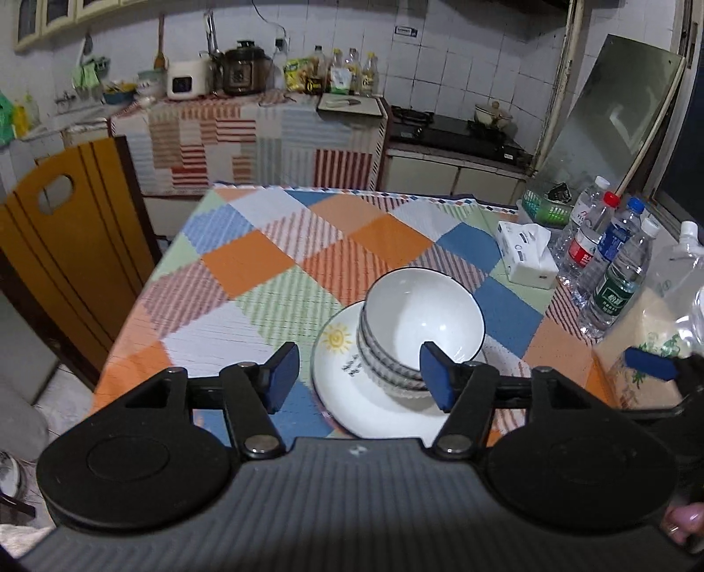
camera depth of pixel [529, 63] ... 135.3 cm
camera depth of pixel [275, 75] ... 147.7 cm
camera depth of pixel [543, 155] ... 117.9 cm
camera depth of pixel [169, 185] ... 139.2 cm
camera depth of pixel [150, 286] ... 44.6 cm
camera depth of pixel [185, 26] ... 120.5 cm
